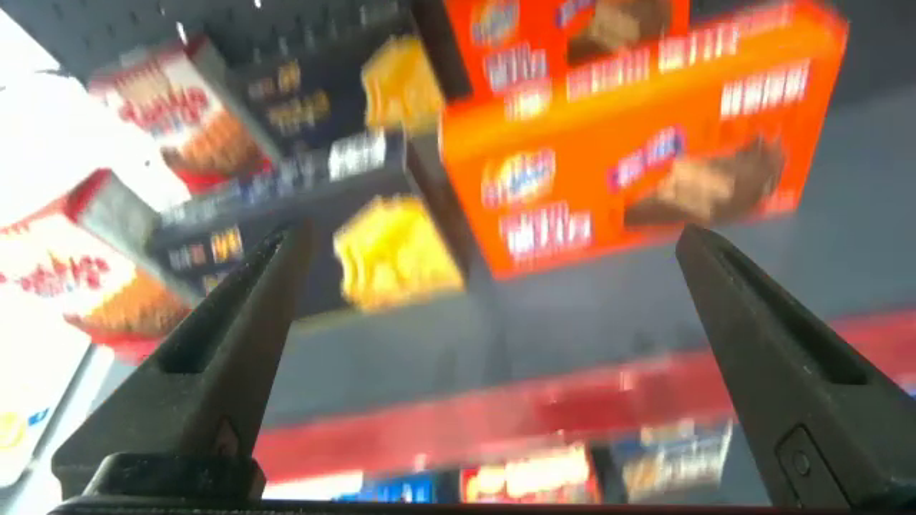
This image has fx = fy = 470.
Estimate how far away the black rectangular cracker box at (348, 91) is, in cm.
41.7
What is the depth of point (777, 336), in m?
0.084
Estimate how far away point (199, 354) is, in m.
0.084
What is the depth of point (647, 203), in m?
0.253
